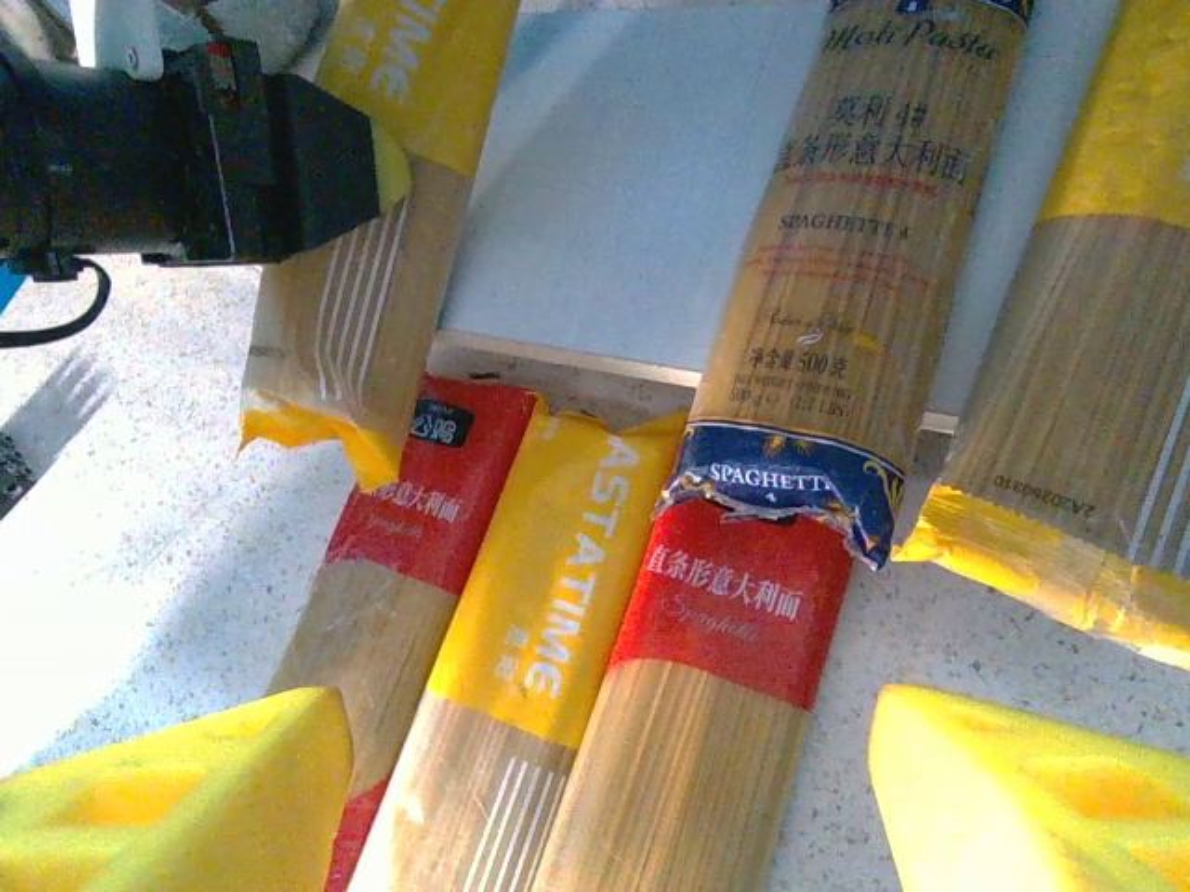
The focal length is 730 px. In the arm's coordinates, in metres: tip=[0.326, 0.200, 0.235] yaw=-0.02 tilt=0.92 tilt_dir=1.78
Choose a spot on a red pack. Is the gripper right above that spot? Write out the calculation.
Red pack: pixel (735, 614)
Going straight down, the gripper lands at: (765, 762)
Error right in the image ≈ -0.006 m
Error up in the image ≈ 0.054 m
Image right, in the arm's axes = (cos(yaw), sin(yaw)) = (cos(-0.02), sin(-0.02)) = (1.000, -0.020)
Image up, in the arm's axes = (-sin(yaw), cos(yaw)) = (0.020, 1.000)
Move = error right × image right + error up × image up = -0.006 × (1.000, -0.020) + 0.054 × (0.020, 1.000) = (-0.005, 0.054) m
New position = tip + move = (0.326, 0.200) + (-0.005, 0.054) = (0.321, 0.254) m
Length of the move = √((-0.005)² + 0.054²) = 0.054 m
Lined up (within 0.02 m)? 0.054 ≥ 0.02, so no
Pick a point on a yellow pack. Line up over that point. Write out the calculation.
Yellow pack: pixel (558, 595)
Going straight down, the gripper lands at: (765, 762)
Error right in the image ≈ -0.080 m
Error up in the image ≈ 0.066 m
Image right, in the arm's axes = (cos(yaw), sin(yaw)) = (cos(-0.02), sin(-0.02)) = (1.000, -0.020)
Image up, in the arm's axes = (-sin(yaw), cos(yaw)) = (0.020, 1.000)
Move = error right × image right + error up × image up = -0.080 × (1.000, -0.020) + 0.066 × (0.020, 1.000) = (-0.079, 0.068) m
New position = tip + move = (0.326, 0.200) + (-0.079, 0.068) = (0.247, 0.268) m
Length of the move = √((-0.079)² + 0.068²) = 0.104 m
Lined up already (within 0.02 m)? 0.104 ≥ 0.02, so no
